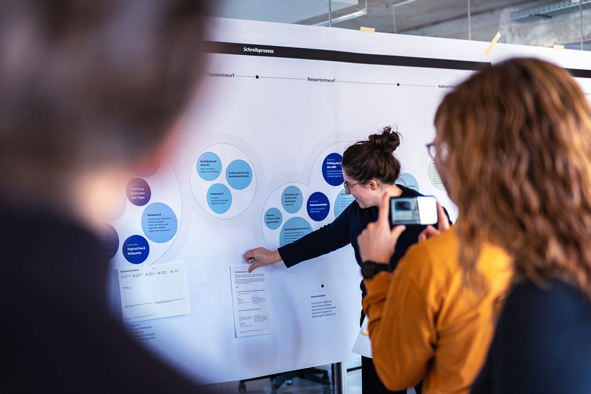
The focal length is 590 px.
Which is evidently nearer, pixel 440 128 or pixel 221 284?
pixel 440 128

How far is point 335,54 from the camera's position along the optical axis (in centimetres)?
321

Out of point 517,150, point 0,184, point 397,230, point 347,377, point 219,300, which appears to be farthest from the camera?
point 347,377

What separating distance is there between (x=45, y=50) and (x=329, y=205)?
9.96 ft

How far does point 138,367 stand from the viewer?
0.91ft

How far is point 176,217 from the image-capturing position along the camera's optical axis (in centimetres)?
281

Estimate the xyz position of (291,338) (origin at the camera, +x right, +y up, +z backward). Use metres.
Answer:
(-0.02, -0.74, -3.05)

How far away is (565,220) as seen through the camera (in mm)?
1212

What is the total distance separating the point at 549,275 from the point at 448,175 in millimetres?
372

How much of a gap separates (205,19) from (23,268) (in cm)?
15

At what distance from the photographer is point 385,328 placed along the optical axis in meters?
1.55

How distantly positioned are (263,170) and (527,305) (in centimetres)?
214

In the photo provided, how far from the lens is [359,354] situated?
3066mm

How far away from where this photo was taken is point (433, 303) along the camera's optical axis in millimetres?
1432

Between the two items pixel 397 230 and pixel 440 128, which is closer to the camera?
pixel 440 128

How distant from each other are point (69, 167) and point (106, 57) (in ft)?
0.17

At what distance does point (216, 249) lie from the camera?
114 inches

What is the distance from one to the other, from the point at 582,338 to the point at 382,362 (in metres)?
0.62

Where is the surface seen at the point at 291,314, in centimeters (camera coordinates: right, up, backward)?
(-2, -61, -306)

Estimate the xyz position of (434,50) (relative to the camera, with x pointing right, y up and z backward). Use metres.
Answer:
(0.85, 0.89, -3.57)

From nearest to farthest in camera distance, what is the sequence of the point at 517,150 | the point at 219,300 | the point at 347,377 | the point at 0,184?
the point at 0,184
the point at 517,150
the point at 219,300
the point at 347,377

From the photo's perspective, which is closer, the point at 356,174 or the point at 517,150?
the point at 517,150

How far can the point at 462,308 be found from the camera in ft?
4.75
